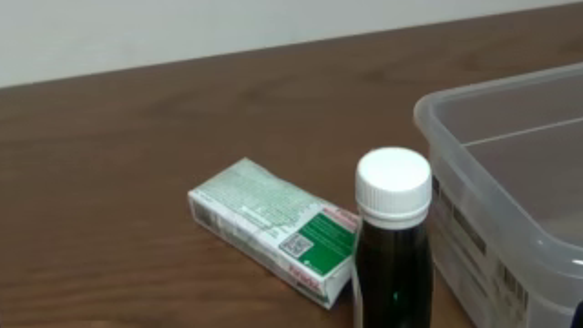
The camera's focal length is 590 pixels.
Q1. quick q: the white-and-green box at 276,226 farther from cam than the spot at 113,153? (yes/no)
A1. no

Q2. What margin of depth does the spot at 188,219 have over the dark bottle at 392,274? Tell me briefly.
A2. Around 0.15 metres, I think.

Q3. I want to know how far the dark bottle at 392,274 is from the white-and-green box at 276,226. Tell me briefly.
A3. approx 0.11 metres

Q4. Compute the depth of the spot at 432,55 in camera coordinates. Tell me briefly.
A4. Its depth is about 0.57 metres.

